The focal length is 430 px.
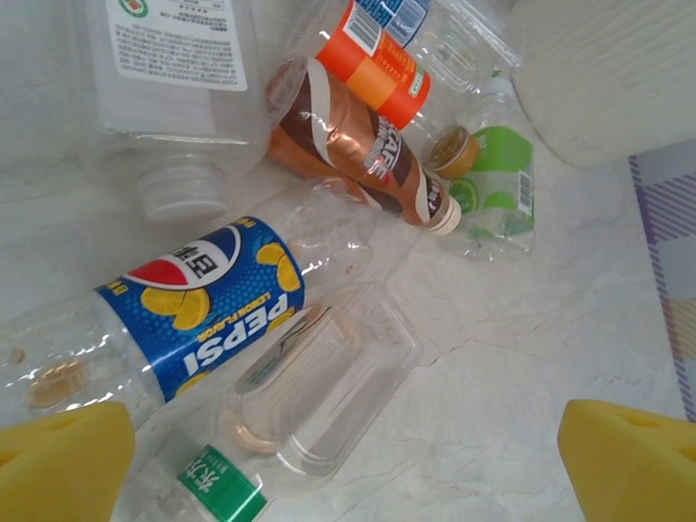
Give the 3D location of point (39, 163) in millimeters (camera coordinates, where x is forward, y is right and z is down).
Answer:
(201, -144, -47)

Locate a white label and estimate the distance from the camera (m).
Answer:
[176,46], 0.196 m

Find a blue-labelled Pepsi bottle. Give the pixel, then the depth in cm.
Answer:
(207, 305), 17.3 cm

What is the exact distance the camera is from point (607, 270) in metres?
0.504

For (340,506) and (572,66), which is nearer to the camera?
(340,506)

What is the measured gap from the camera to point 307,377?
0.696ft

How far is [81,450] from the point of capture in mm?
75

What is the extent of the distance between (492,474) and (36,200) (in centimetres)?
35.1

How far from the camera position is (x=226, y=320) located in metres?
0.177

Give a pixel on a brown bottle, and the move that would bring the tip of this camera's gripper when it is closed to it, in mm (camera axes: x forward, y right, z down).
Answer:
[364,152], offset (152, 12, -98)

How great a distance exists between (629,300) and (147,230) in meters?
0.551

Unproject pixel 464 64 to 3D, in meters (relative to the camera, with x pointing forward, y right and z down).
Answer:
(0.317, 0.092, -0.148)

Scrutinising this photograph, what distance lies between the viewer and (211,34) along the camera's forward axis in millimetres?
207

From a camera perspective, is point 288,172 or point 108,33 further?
point 288,172

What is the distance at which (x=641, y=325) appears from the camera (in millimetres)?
528

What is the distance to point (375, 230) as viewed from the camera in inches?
12.24

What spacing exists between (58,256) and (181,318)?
0.081 meters

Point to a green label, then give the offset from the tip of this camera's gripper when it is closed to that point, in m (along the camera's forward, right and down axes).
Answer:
(221, 485), offset (0.084, -0.051, 0.058)

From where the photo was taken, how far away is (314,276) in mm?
207

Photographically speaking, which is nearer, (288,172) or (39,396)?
(39,396)

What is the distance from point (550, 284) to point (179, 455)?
1.218 ft
